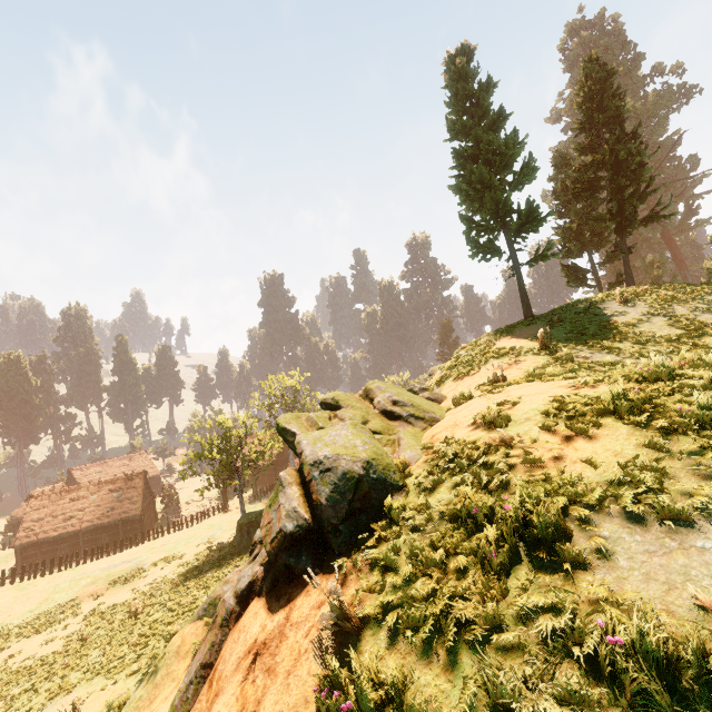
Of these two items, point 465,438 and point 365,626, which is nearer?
point 365,626

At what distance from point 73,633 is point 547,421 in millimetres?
29996

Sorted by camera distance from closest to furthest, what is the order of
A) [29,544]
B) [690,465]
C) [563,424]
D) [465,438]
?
1. [690,465]
2. [563,424]
3. [465,438]
4. [29,544]

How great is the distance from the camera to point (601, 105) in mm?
22734

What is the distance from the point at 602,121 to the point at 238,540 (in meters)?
37.4

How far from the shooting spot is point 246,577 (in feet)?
22.8

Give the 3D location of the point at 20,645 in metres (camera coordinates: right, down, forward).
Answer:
(-20.98, 18.13, 22.27)

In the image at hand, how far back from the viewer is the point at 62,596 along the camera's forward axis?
2802 centimetres

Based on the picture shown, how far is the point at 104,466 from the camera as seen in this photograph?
205 feet

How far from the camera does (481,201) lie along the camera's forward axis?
19.8 m

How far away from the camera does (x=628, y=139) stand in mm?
22391

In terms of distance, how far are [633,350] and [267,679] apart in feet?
46.8

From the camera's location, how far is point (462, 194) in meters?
19.4

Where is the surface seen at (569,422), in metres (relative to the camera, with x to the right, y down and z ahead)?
(3.33, 1.03, 5.56)

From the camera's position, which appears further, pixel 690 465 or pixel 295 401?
pixel 295 401

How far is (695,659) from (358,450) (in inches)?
167

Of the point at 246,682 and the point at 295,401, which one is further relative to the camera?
the point at 295,401

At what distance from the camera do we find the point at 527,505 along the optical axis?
4.10 meters

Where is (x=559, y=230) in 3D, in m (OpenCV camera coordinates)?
(17.80, -10.97, 31.20)

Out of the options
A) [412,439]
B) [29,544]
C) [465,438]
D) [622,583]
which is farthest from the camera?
[29,544]

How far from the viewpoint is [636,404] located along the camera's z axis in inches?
204

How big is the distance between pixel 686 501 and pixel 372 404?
7470mm

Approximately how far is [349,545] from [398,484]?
3.89 ft
